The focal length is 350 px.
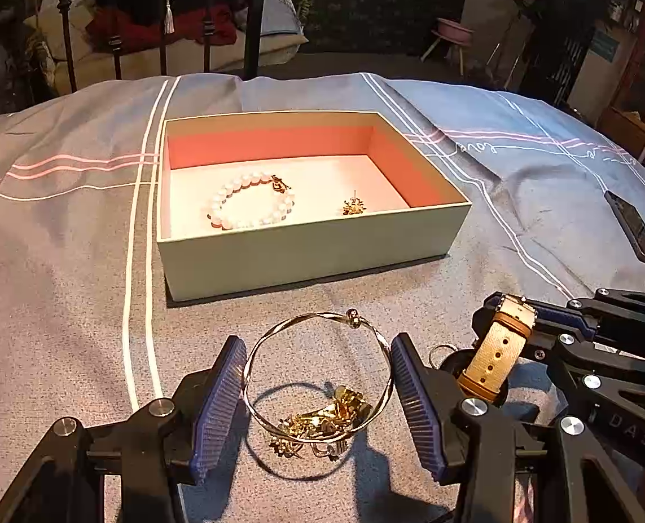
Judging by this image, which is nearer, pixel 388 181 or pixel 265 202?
pixel 265 202

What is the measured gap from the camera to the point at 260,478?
0.128 meters

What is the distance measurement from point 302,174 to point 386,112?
19.3cm

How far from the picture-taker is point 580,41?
169.1 centimetres

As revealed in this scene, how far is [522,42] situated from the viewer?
2073 millimetres

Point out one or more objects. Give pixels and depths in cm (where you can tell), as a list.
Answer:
- dark phone (637, 233)
- small gold earring (353, 207)
- open pale green box (310, 247): 19.3 cm
- thin gold bangle (318, 369)
- pearl bracelet (250, 205)
- bed (39, 296): 16.0 cm

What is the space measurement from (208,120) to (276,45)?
1207mm

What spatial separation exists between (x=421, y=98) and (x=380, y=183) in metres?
0.254

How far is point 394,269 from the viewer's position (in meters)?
0.233

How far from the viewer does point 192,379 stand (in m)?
0.093

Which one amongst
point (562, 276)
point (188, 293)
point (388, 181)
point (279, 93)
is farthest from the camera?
point (279, 93)

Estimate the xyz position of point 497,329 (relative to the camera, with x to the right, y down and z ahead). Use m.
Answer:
(0.069, 0.027, 0.123)

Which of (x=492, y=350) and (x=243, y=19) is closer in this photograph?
(x=492, y=350)

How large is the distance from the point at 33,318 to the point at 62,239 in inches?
2.70

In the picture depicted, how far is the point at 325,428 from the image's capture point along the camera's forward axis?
142 mm

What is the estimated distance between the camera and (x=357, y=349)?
0.183 meters

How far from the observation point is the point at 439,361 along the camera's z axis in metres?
0.185

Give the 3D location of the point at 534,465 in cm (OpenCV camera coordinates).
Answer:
(5.2, 5.1, 6.3)
